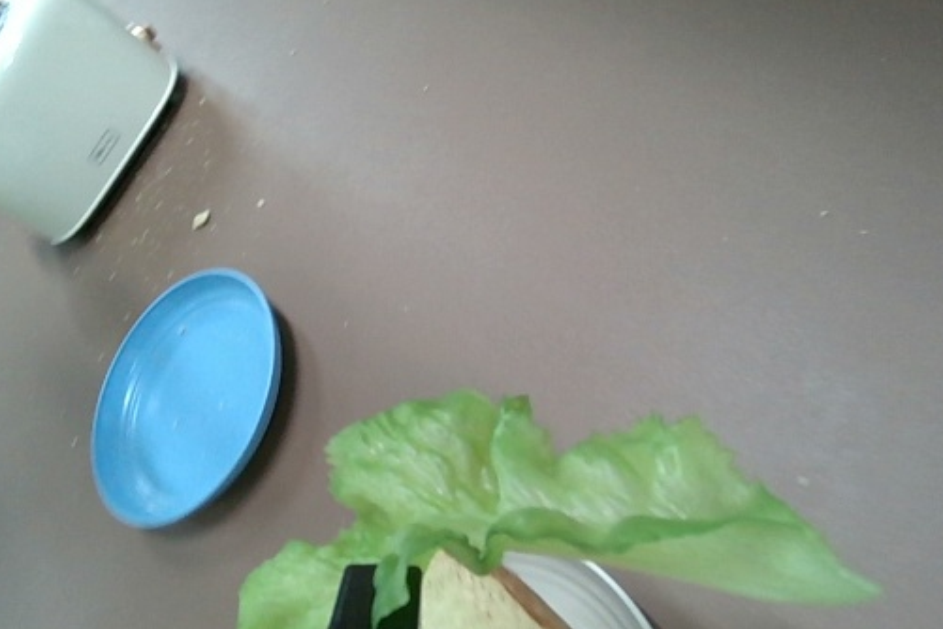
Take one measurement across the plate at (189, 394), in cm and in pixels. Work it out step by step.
Actual size: about 19.7 cm
Opposite edges: (125, 522), (248, 276)
Apparent size = sqrt((248 - 125)^2 + (522 - 276)^2) = 275 px
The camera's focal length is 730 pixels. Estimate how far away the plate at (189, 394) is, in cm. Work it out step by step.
Depth = focal length * actual size / apparent size = 730 * 19.7 / 275 = 52.3 cm
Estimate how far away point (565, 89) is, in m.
0.472
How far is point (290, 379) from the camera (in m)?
0.511
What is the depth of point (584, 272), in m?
0.415
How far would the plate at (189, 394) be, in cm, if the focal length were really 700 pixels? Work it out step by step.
Depth = focal length * actual size / apparent size = 700 * 19.7 / 275 = 50.1 cm
